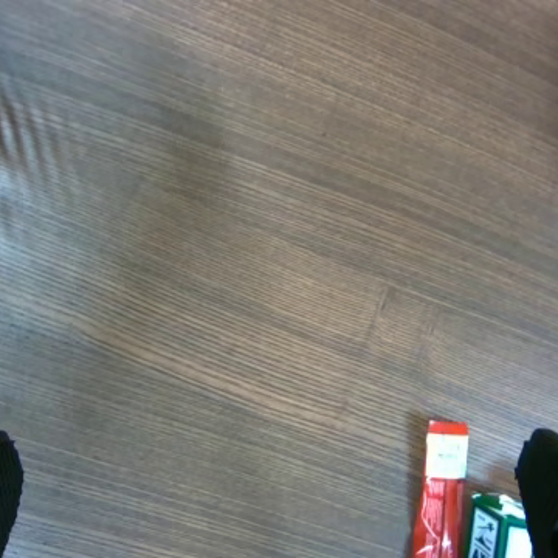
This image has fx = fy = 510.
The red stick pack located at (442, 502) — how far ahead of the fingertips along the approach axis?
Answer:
14.0 centimetres
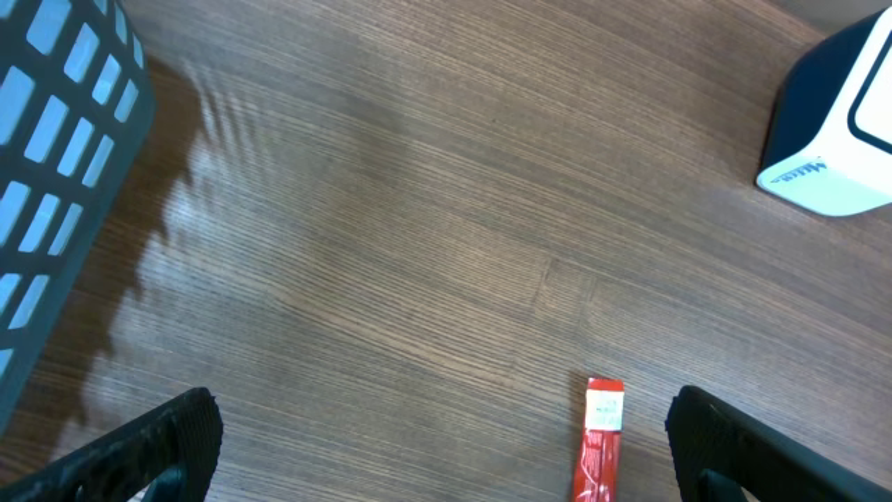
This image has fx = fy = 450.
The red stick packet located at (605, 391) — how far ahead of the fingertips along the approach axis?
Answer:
16.6 centimetres
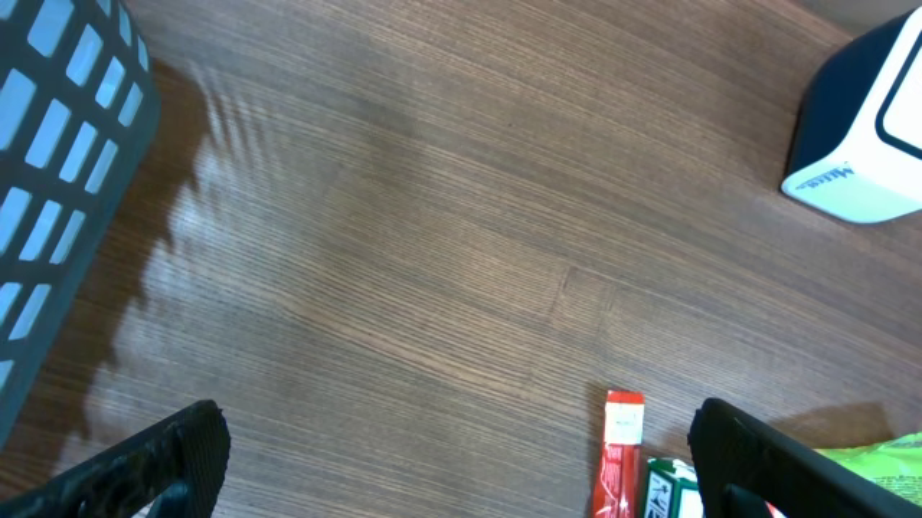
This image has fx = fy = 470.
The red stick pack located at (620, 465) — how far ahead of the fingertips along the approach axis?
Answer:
14.0 centimetres
